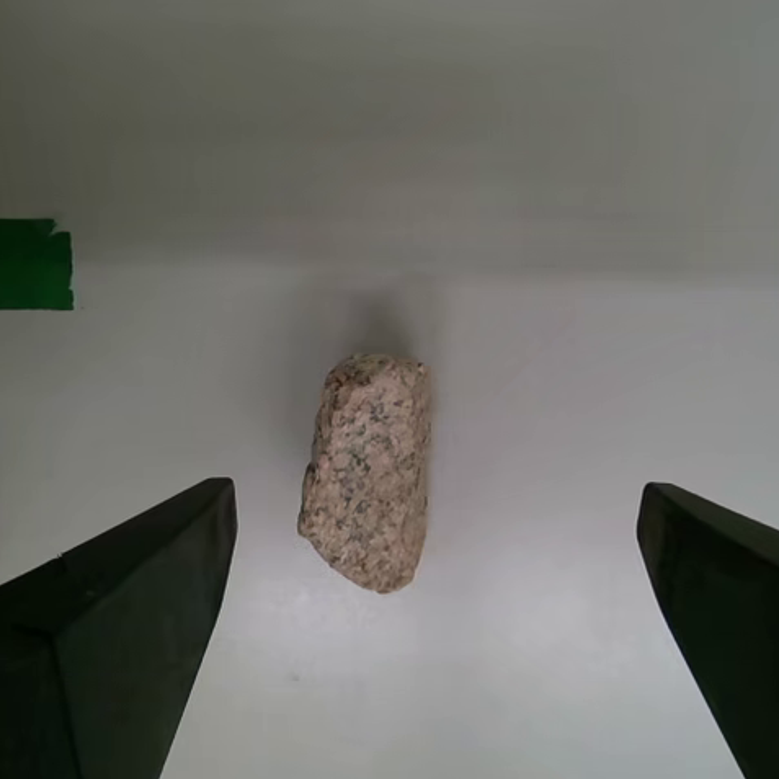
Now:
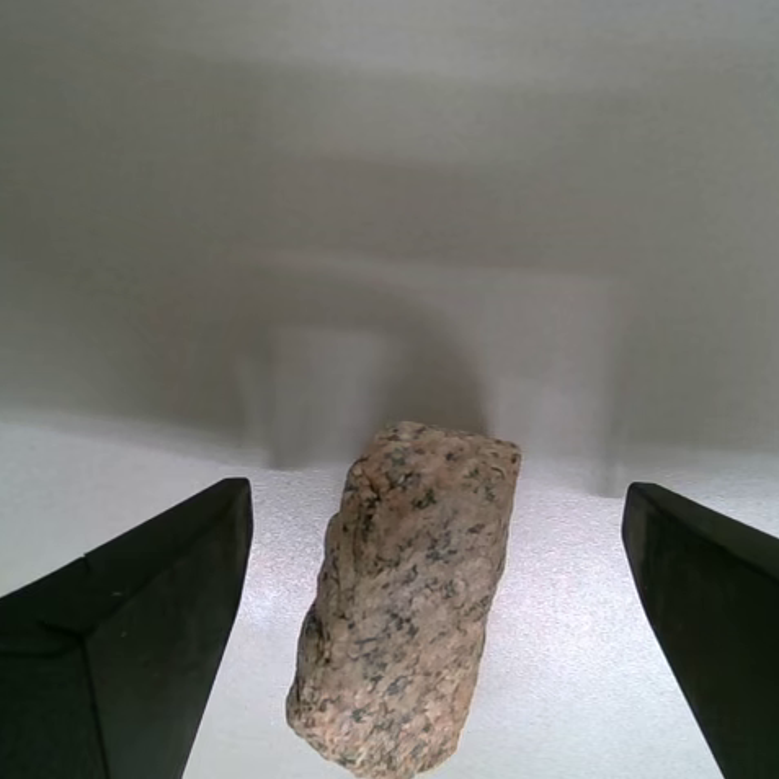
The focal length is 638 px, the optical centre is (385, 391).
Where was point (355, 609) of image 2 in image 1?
[331, 448]
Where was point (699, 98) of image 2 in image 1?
[525, 150]
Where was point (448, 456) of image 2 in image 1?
[379, 362]
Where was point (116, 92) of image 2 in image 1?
[174, 171]
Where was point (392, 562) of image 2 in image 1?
[350, 419]
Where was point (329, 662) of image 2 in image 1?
[318, 482]
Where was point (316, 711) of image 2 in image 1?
[313, 516]
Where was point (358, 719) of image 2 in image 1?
[340, 527]
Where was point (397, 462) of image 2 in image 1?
[351, 367]
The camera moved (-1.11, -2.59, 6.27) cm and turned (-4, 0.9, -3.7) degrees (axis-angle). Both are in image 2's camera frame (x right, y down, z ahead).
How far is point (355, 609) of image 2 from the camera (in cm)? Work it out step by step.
Same point in image 1: (331, 448)
Lens distortion: small
Without the rotation = (331, 448) rotated by (4, -0.9, 3.7) degrees = (319, 399)
Shift in y = 399 - 609 = -210 px
Pixels from centre = 399 - 391 = 8 px
Depth = (focal length * move down - pixels from centre * move ahead) / shift = (638 * (-2.59) - 8 * 6.27) / (-210) = (-1652.42 - 50.16) / (-210) = -1702.58 / (-210) = 8.1 cm
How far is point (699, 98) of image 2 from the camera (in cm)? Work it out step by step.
Same point in image 1: (525, 150)
Lens distortion: small
Without the rotation = (525, 150) rotated by (4, -0.9, 3.7) degrees = (536, 108)
Shift in x = 536 - 699 = -163 px
Pixels from centre = 536 - 385 = 151 px
Depth = (focal length * move right - pixels from centre * move ahead) / shift = (638 * (-1.11) - 151 * 6.27) / (-163) = (-708.18 - 946.77) / (-163) = -1654.95 / (-163) = 10.2 cm
